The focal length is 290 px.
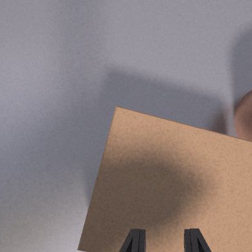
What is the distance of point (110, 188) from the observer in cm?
16.0

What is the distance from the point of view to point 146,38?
0.855ft

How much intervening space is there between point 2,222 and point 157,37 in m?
0.200

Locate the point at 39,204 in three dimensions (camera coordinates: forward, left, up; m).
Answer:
(0.232, 0.067, -0.062)

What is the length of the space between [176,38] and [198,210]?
0.539 ft

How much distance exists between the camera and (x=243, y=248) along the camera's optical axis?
6.10 inches

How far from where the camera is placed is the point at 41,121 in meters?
0.244

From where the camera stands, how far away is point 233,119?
249 millimetres

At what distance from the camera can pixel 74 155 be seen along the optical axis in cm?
24.0

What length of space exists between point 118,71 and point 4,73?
0.093 m

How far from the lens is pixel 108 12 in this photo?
264 millimetres

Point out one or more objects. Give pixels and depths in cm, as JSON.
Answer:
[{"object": "box", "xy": [180, 193], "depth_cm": 16.0}]

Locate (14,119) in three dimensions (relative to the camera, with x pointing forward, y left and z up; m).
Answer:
(0.244, 0.090, 0.005)

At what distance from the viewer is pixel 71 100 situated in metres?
0.248

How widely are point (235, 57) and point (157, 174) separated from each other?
6.25 inches
